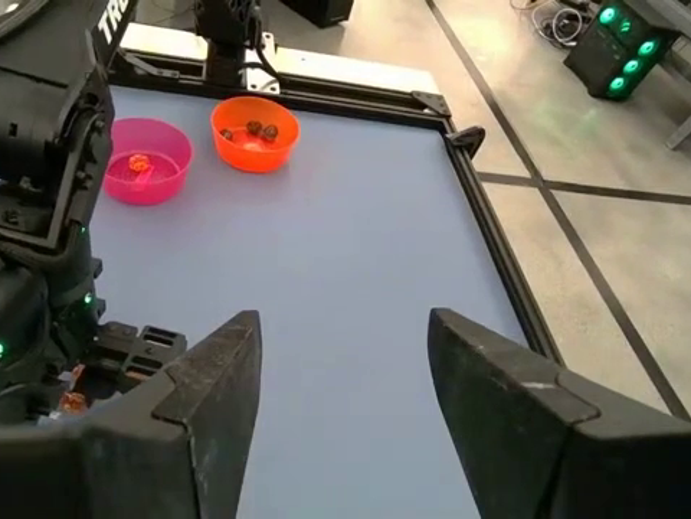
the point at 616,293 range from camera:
201 cm
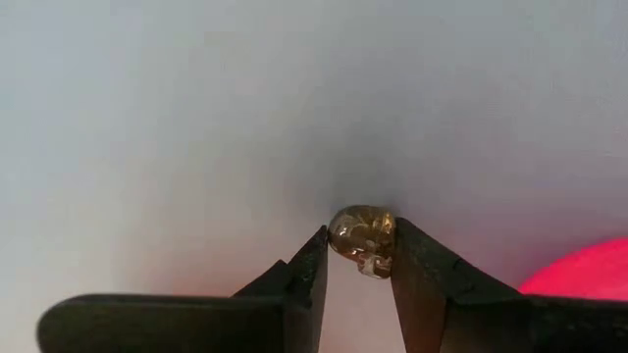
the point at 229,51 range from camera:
10 cm
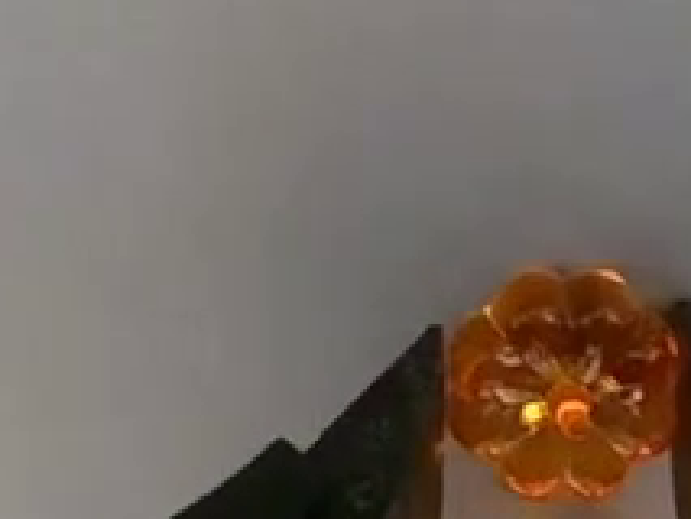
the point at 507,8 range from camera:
10 cm
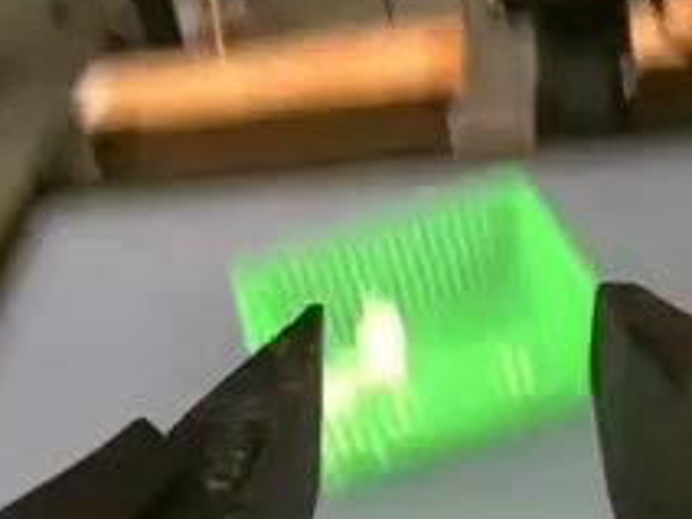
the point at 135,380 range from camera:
56 cm
